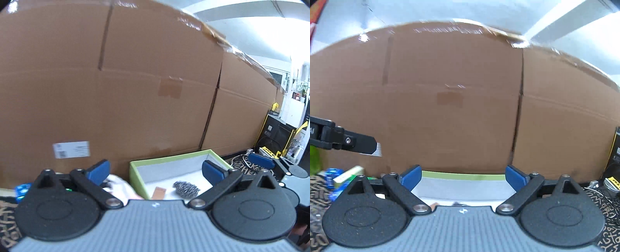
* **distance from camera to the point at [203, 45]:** 33 centimetres
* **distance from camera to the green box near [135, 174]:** 33 centimetres
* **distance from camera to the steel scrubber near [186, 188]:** 36 centimetres
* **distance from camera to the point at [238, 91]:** 47 centimetres
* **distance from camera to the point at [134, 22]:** 23 centimetres
